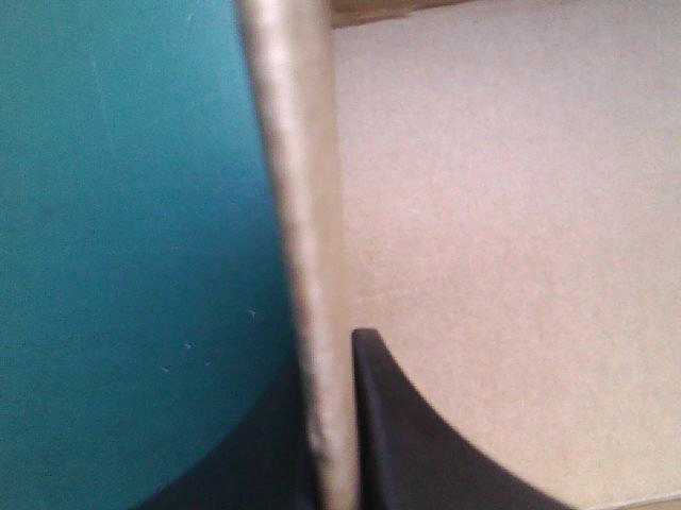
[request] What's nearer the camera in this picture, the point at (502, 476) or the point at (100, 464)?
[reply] point at (502, 476)
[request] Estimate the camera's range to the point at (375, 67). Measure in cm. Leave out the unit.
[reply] 19
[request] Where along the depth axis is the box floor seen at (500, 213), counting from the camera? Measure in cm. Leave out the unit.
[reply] 20
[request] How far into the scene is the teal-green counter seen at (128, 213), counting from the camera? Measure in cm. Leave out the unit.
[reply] 21
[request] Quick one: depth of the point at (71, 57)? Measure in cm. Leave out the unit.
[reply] 20
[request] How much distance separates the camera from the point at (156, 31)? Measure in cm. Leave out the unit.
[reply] 20
